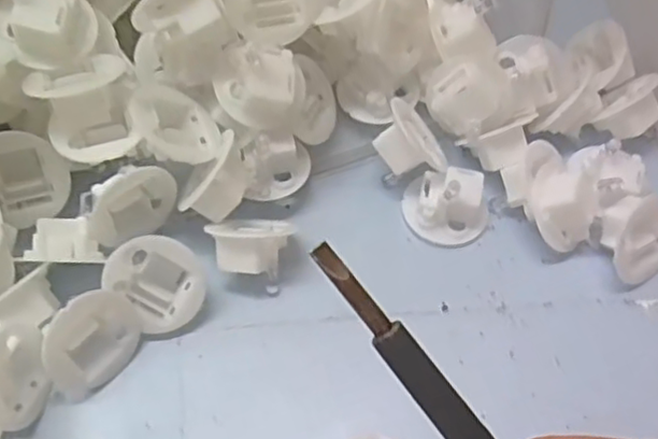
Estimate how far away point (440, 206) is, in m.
0.26
